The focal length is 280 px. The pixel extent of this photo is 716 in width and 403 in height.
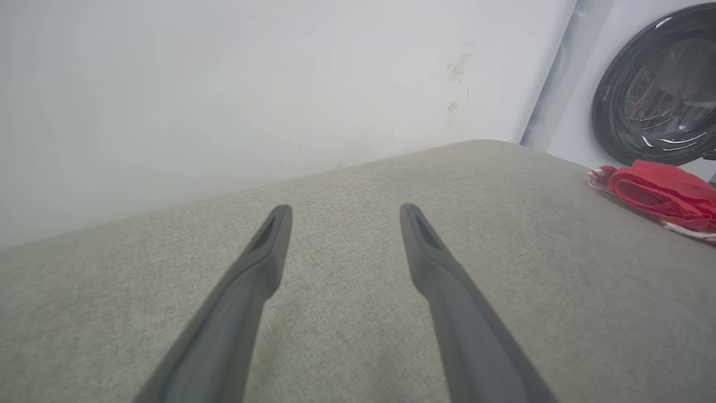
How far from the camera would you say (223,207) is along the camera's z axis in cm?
26.3

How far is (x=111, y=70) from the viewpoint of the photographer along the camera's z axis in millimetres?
315

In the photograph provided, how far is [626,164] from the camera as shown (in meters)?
0.855

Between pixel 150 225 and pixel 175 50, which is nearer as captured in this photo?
pixel 150 225

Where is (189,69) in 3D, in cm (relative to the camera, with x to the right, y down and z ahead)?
(-22.1, -16.3, 36.1)

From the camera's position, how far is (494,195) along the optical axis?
31.3 centimetres

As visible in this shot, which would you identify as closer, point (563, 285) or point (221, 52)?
point (563, 285)

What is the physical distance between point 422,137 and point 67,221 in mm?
677

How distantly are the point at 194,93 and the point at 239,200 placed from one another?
0.204 metres

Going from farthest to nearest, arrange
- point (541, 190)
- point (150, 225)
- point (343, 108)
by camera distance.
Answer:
point (343, 108), point (541, 190), point (150, 225)

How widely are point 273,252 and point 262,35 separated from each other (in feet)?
1.351

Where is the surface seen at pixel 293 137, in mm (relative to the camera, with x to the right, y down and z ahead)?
(-113, -96, 494)

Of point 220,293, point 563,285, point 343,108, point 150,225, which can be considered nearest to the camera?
point 220,293

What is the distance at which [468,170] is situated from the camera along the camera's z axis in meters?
0.377

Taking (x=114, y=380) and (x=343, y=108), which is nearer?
(x=114, y=380)

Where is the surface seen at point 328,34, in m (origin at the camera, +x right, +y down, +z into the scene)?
(-0.045, -0.258, 0.450)

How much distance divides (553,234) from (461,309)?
0.246 m

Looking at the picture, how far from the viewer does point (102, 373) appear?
0.122 meters

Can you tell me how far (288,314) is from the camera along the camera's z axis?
0.523 feet

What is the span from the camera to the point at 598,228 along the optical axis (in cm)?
27.3

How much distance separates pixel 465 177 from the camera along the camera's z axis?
35.3 centimetres

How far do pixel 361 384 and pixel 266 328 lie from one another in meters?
0.058

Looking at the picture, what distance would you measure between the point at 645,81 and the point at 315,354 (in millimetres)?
1164
